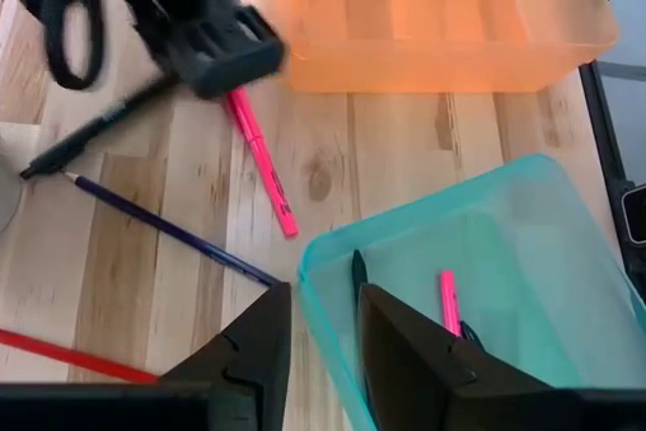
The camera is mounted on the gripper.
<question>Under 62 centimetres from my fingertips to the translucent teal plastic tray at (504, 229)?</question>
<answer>Yes.</answer>
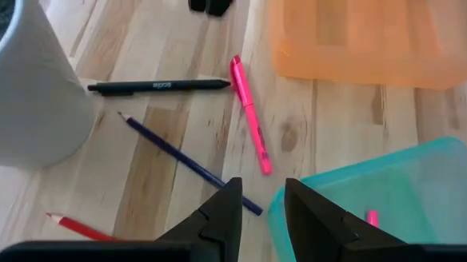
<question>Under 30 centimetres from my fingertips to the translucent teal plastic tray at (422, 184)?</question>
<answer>Yes.</answer>
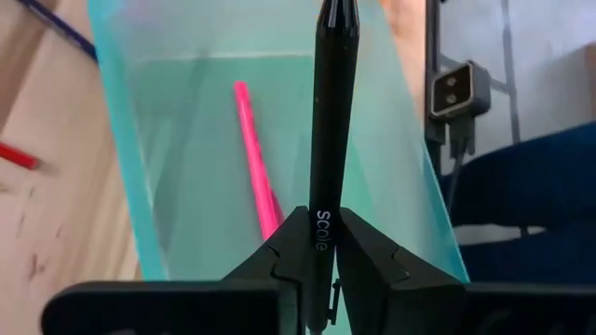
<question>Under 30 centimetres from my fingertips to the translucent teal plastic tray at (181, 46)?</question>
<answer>Yes.</answer>
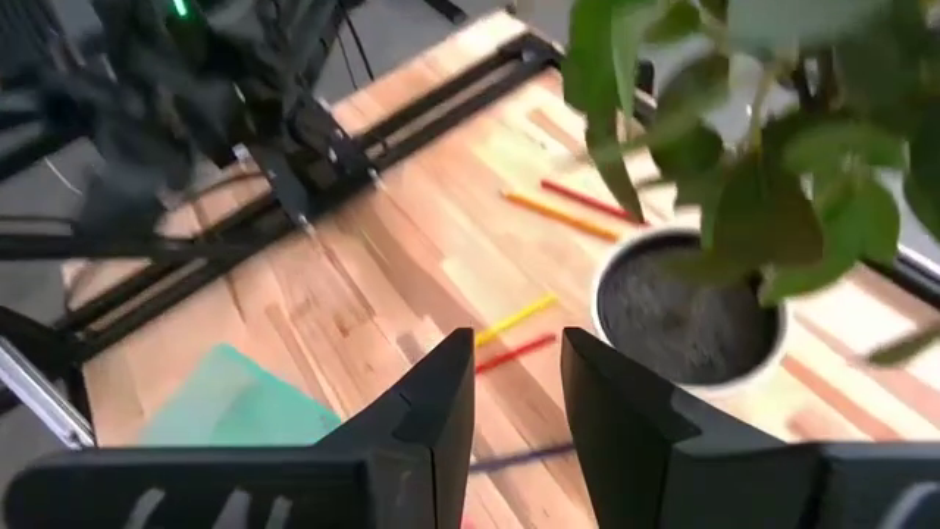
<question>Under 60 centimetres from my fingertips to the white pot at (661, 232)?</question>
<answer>Yes.</answer>
